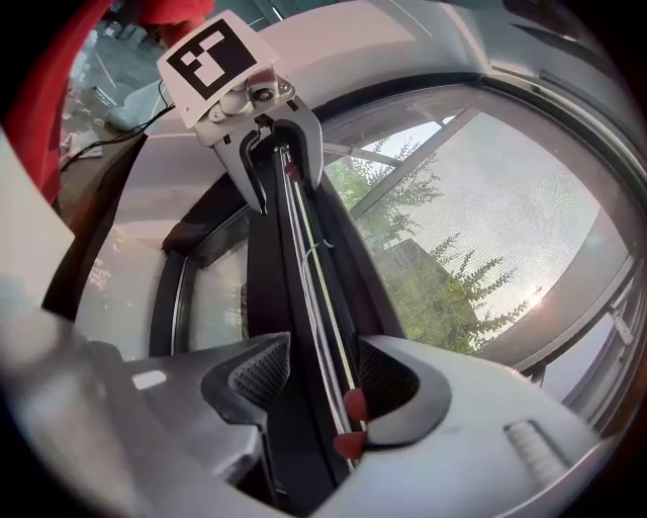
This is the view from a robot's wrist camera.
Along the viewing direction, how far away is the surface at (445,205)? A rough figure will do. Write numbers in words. Fourteen inches
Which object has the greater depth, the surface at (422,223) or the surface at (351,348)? The surface at (422,223)
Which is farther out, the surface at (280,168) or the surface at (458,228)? The surface at (458,228)
